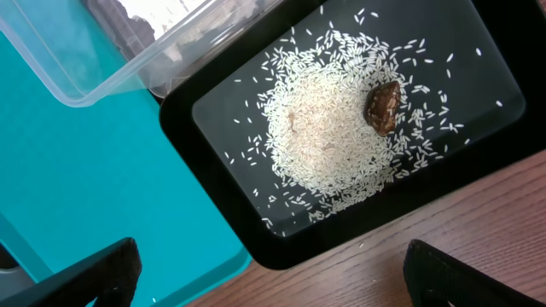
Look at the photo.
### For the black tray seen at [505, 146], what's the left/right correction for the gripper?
18.4 cm to the right, more or less.

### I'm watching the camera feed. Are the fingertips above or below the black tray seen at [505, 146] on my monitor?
The fingertips appear below the black tray seen at [505, 146] in the photo.

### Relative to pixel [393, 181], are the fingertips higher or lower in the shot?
In the shot, the fingertips appear lower than pixel [393, 181].

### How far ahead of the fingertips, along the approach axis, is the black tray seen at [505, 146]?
Roughly 12.7 cm.

